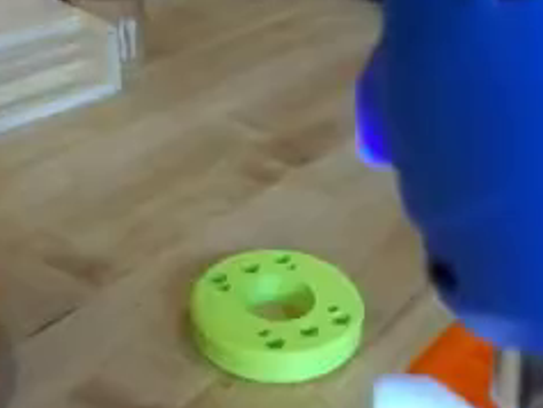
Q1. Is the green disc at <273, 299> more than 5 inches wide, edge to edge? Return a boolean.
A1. False

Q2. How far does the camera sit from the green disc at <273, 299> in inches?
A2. ~17.2 inches

